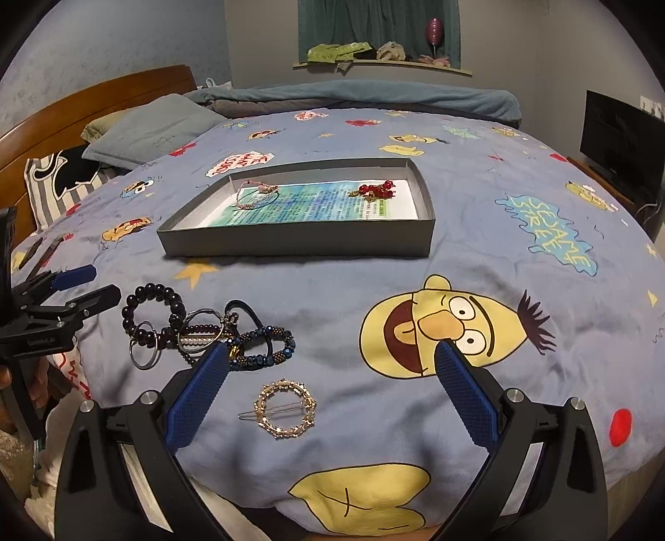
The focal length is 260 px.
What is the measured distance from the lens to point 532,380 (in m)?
0.127

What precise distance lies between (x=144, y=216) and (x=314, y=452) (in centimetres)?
48.5

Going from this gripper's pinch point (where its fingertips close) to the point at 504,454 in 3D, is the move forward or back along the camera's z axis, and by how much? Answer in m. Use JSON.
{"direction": "back", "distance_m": 0.089}

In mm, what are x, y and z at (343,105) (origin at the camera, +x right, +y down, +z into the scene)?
(70, -822, 1062)

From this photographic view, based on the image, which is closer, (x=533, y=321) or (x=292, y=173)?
(x=533, y=321)

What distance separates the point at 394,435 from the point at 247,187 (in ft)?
1.295

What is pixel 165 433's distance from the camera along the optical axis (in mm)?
52

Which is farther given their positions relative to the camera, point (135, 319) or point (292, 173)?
point (292, 173)

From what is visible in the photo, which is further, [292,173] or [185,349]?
[292,173]

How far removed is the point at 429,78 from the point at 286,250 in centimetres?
240.4

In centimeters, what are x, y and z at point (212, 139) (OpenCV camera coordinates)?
(-43.2, -49.5, 78.6)

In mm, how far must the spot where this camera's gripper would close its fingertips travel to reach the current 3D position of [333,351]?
46

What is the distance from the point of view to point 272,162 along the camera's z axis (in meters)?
0.487

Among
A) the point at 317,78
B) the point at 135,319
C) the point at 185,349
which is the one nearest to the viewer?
the point at 185,349

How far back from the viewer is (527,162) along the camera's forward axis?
0.447 metres

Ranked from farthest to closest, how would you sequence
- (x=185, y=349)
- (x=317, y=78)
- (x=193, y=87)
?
1. (x=317, y=78)
2. (x=193, y=87)
3. (x=185, y=349)

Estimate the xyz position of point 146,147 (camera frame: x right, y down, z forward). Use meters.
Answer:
(-0.680, -0.467, 0.685)

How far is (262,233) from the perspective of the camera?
0.217 metres

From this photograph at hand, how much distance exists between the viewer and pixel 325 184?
0.363m

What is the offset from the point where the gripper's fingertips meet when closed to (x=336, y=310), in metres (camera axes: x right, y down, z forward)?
(0.005, -0.009, 0.059)

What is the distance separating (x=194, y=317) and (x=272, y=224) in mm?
112

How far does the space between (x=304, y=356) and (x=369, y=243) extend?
0.103m

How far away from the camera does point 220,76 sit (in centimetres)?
168.1

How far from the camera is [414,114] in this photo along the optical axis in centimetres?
88.8

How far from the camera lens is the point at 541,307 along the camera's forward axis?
161mm

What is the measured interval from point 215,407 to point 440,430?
15.0 cm

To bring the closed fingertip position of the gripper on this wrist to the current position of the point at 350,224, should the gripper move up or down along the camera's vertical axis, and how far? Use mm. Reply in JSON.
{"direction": "up", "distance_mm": 74}
